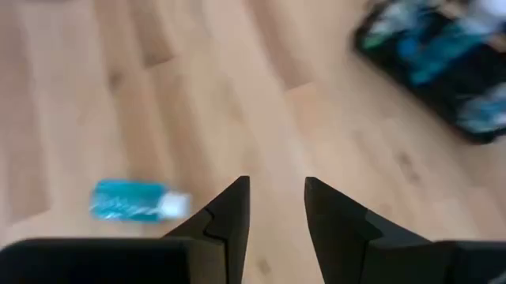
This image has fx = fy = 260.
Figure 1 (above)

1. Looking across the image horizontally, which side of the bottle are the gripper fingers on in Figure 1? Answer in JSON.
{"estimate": "right"}
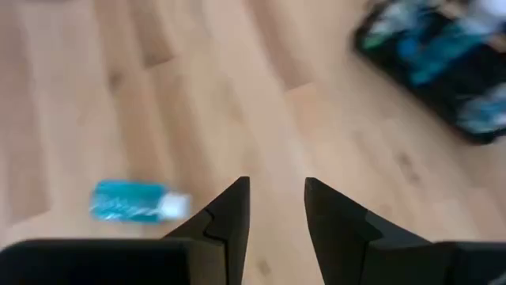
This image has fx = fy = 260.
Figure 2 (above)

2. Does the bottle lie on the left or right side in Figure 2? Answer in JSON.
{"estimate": "left"}
